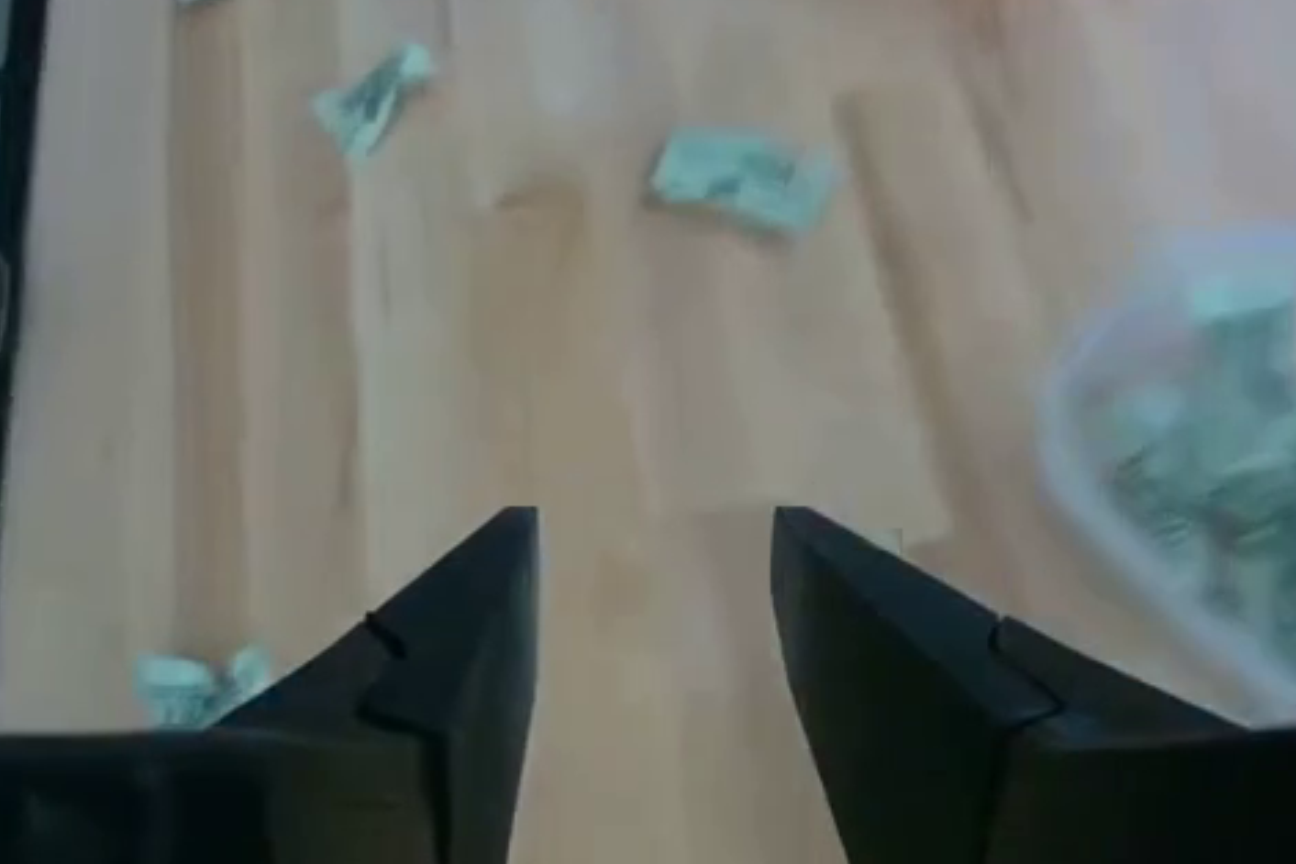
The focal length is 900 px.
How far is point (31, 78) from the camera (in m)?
0.39
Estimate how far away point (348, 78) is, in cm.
35.5
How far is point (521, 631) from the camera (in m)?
0.09
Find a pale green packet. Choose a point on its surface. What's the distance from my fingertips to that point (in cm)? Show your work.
Where the fingertips would meet: at (675, 555), depth ≈ 10.9 cm
Pale green packet: at (733, 171), depth ≈ 30.4 cm
Ahead = object depth - fingertip depth = 30.4 - 10.9 = 19.5 cm
Right of the fingertips ≈ 3.9 cm
Down from the fingertips ≈ -9.7 cm
Straight-line distance = √(ahead² + right² + down²) = √(19.5² + 3.9² + (-9.7)²) = 22.1 cm
